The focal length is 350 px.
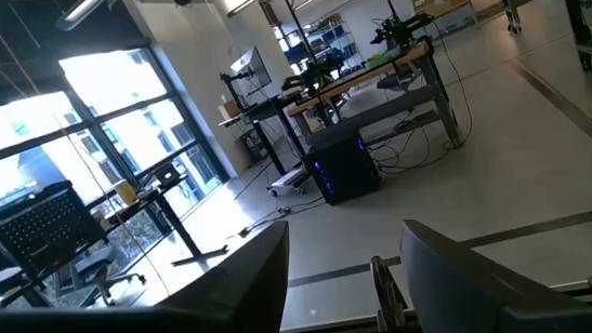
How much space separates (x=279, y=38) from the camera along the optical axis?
15.366 feet

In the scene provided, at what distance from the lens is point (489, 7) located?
4.291 meters

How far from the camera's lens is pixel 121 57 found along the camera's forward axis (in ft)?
14.534

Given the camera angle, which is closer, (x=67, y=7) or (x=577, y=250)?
(x=577, y=250)

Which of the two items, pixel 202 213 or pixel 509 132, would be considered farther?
pixel 202 213

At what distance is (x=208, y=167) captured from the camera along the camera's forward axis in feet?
16.667

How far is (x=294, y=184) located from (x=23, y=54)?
9.614ft

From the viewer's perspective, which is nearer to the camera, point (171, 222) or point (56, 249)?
point (56, 249)

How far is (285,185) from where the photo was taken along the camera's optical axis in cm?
380.1

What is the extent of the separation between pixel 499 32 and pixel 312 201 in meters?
3.592

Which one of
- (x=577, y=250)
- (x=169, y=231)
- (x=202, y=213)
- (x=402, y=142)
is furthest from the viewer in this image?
(x=202, y=213)

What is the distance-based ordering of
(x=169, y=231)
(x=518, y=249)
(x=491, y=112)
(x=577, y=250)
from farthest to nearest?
(x=169, y=231), (x=491, y=112), (x=518, y=249), (x=577, y=250)

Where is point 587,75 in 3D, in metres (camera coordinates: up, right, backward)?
(0.756, 2.400, -2.749)

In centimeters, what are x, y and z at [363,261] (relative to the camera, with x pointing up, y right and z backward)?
(-54.6, 38.8, -198.6)

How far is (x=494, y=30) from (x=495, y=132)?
276.4 centimetres

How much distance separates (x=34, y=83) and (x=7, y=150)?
707 mm

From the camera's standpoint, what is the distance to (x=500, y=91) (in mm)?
3326

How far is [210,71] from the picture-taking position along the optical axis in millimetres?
5007

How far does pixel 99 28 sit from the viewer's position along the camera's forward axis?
4.194 m

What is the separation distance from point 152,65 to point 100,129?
47.30 inches

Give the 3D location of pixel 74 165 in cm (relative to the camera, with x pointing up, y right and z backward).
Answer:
(0.3, -228.4, -371.8)

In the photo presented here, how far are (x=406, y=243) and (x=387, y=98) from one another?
3060mm

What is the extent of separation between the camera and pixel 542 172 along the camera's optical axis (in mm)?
1908
